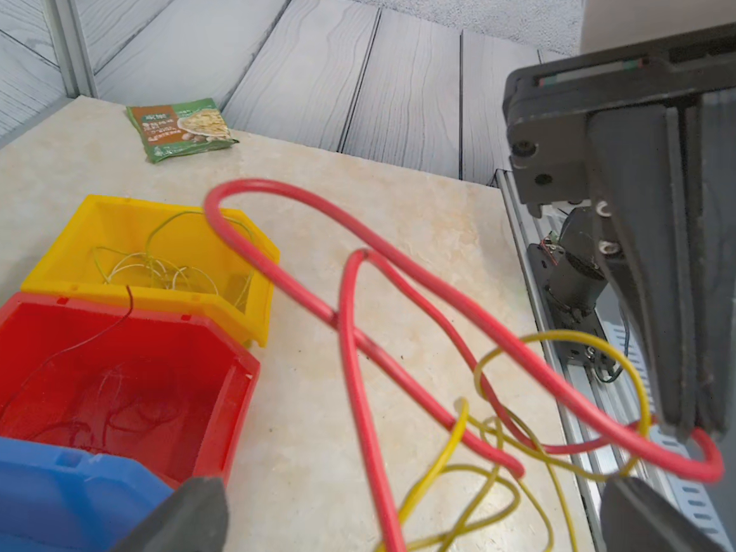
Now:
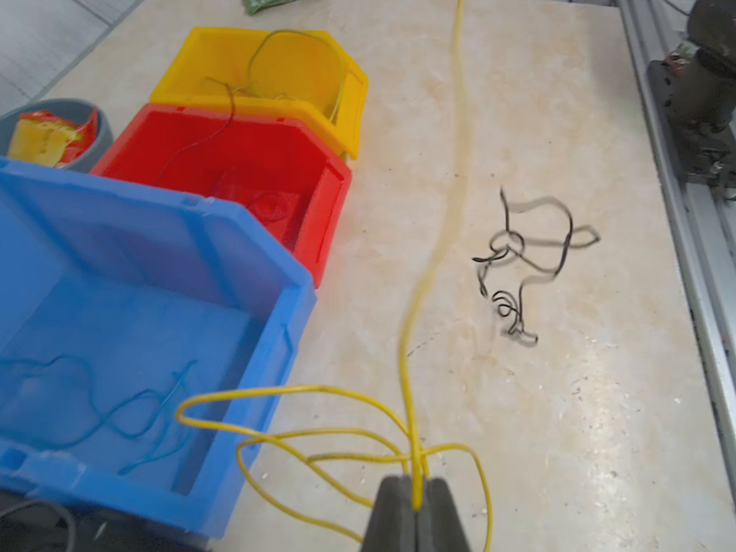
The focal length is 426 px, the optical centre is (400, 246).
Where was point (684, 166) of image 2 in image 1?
[565, 349]
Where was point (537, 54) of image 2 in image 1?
[436, 227]
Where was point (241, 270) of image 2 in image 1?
[123, 524]
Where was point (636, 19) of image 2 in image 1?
[514, 201]
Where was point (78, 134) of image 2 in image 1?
out of view
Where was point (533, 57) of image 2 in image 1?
[433, 230]
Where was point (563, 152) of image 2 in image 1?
[463, 331]
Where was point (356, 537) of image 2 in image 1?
out of view
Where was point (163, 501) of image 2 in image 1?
out of view
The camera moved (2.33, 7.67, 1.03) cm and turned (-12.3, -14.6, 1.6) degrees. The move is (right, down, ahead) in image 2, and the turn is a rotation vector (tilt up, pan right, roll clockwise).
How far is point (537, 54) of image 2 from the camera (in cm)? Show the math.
In image 1: (436, 227)
Lens distortion: small, but non-square pixels can throw off triangulation
Estimated depth ≈ 55.0 cm
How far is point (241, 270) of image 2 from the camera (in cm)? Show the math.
In image 1: (123, 524)
Lens distortion: small, but non-square pixels can throw off triangulation
Estimated depth ≈ 28.9 cm
